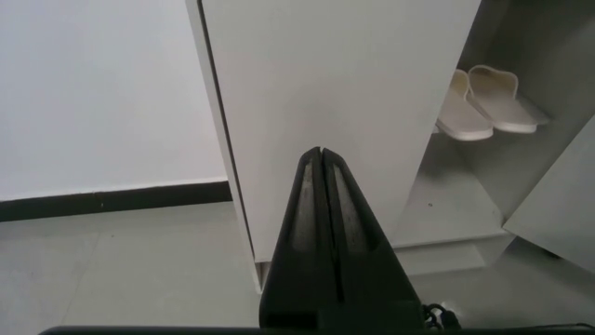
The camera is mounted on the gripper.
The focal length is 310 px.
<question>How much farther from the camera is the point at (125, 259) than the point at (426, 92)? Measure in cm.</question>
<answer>38.7 cm</answer>
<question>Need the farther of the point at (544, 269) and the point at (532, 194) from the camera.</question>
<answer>the point at (544, 269)</answer>
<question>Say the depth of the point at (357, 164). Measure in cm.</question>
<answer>39.9 cm</answer>
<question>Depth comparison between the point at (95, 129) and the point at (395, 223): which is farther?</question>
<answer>the point at (95, 129)</answer>
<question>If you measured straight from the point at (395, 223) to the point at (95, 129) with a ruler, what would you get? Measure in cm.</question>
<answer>64.0 cm</answer>
